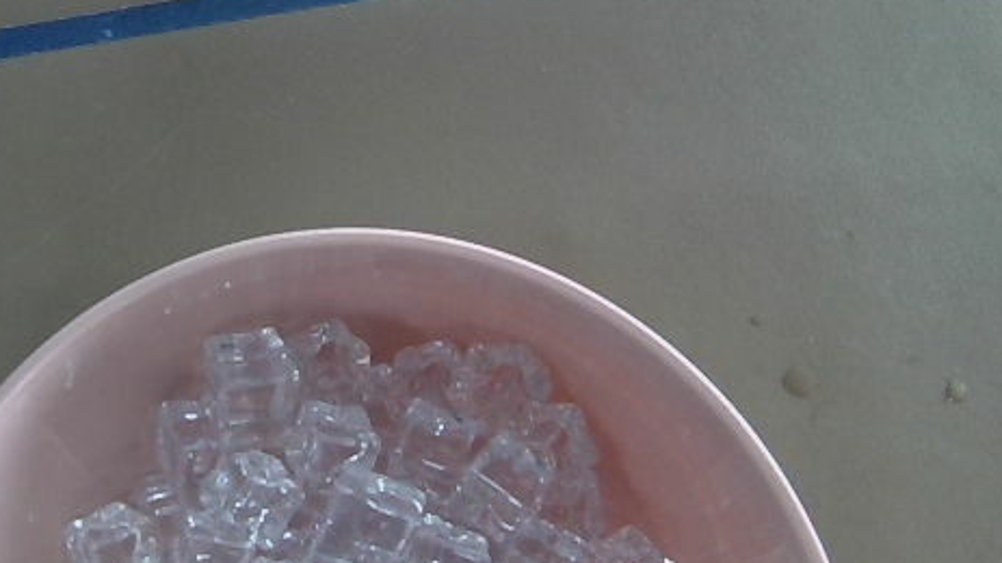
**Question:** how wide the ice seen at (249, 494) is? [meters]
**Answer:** 0.024 m.

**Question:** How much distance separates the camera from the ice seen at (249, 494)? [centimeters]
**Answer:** 26.2 cm.

